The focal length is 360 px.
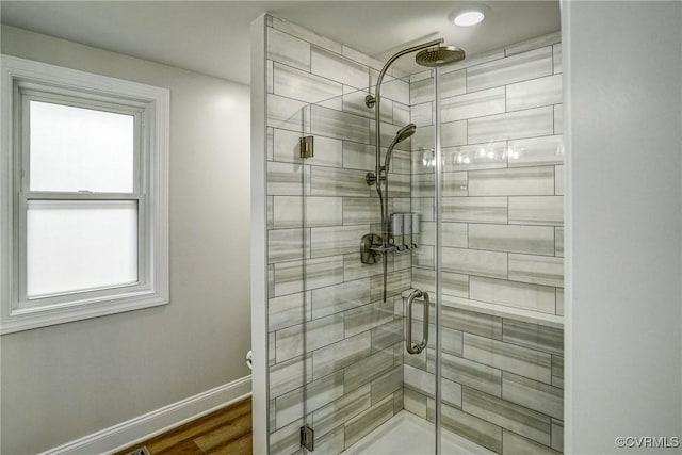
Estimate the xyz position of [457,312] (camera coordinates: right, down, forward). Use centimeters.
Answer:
(41, 30, 126)

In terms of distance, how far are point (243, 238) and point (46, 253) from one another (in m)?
1.07

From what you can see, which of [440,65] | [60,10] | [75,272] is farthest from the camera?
[75,272]

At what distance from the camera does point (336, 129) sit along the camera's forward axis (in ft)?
5.22

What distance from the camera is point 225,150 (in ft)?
7.93

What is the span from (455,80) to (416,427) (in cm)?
129

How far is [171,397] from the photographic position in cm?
220

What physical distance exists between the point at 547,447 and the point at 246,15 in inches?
76.5

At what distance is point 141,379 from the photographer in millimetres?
2088

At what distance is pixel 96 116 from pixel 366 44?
60.2 inches

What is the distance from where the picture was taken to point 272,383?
1598mm

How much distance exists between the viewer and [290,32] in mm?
1620

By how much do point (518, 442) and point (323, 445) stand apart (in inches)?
33.4

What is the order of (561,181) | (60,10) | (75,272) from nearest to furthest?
(561,181)
(60,10)
(75,272)

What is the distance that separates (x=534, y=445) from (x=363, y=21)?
175cm

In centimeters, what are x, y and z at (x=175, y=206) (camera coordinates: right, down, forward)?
(-101, -13, 221)

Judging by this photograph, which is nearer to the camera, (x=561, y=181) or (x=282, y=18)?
(x=561, y=181)

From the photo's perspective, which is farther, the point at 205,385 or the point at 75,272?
the point at 205,385

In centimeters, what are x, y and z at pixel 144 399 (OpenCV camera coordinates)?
(-114, 100, 210)

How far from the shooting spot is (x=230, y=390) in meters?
2.46

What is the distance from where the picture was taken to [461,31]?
5.59 ft

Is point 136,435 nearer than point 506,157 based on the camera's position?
No

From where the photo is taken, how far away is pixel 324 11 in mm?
1525
